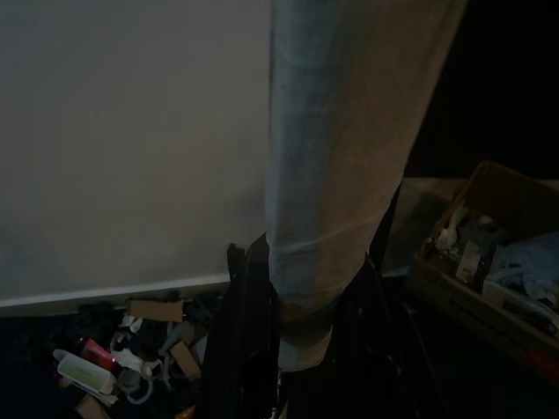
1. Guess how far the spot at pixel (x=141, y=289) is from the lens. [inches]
25.5
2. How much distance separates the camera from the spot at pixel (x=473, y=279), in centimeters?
62.4
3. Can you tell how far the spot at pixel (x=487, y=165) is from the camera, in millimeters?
641
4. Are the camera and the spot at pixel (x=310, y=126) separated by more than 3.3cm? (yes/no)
Yes
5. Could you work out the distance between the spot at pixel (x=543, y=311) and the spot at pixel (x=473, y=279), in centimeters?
11.0
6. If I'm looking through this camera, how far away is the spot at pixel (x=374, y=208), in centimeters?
6.2
